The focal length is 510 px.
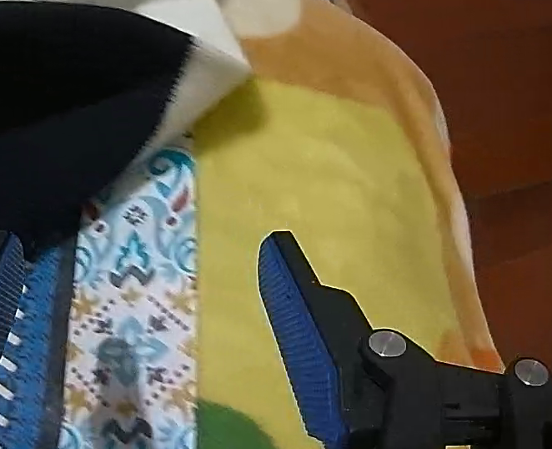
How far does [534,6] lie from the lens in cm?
106.5

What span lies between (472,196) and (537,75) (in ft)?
1.163

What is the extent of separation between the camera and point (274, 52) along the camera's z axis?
22.3 centimetres

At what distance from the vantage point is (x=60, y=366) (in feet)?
0.508

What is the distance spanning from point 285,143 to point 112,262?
8.3cm

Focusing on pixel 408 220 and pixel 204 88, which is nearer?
pixel 204 88

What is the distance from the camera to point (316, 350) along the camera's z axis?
0.090 metres

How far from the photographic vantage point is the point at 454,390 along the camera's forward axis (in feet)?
0.267

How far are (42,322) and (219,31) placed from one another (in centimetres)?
13.6

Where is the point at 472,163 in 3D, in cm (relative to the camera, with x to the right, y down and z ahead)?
(35.5, -9.0, 87.2)

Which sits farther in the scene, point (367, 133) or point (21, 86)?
point (367, 133)

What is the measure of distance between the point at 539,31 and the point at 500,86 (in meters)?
0.232

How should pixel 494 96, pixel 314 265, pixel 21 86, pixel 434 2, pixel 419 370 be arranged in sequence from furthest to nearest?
pixel 434 2, pixel 494 96, pixel 314 265, pixel 21 86, pixel 419 370

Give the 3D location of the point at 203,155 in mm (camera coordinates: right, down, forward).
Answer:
(-28, -27, 197)

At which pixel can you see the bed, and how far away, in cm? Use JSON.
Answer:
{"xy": [328, 167], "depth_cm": 20.7}

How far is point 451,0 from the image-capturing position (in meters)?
1.071

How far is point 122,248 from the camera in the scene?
0.177 metres

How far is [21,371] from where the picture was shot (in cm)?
15.3
